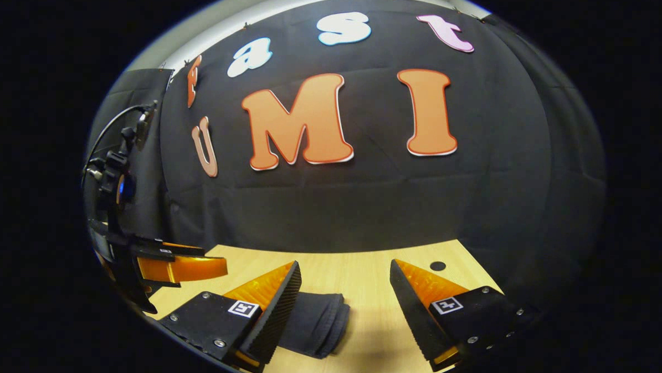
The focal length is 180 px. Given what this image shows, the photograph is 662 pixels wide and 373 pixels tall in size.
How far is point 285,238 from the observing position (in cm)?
63.8

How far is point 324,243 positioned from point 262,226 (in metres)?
0.252

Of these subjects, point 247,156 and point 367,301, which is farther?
point 247,156

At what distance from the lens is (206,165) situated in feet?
2.136

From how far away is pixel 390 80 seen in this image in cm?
40.1

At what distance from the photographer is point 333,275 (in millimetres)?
486

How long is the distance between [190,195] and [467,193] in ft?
3.964

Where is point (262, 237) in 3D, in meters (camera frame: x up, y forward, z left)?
(-0.236, 0.665, 0.281)

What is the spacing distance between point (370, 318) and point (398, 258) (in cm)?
26.8

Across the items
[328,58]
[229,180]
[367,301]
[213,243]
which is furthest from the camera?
[213,243]

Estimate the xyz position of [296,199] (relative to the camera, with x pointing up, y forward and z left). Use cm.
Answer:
(-4.8, 56.9, 11.2)

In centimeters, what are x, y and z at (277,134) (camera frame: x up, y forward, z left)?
(18.0, 50.4, 16.4)

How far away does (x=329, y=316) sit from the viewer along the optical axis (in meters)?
0.299

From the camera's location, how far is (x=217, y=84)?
0.519 metres

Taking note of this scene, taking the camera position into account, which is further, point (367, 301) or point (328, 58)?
point (328, 58)

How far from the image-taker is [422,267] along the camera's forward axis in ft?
1.454

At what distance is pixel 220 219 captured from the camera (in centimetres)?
70.9

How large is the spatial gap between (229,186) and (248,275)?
38.9 cm

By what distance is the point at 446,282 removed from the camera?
0.280ft

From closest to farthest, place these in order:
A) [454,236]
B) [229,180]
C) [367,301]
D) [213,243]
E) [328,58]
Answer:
[367,301], [328,58], [454,236], [229,180], [213,243]

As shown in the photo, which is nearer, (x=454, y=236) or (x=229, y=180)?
(x=454, y=236)

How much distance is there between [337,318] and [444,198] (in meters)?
0.494

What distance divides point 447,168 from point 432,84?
0.295m
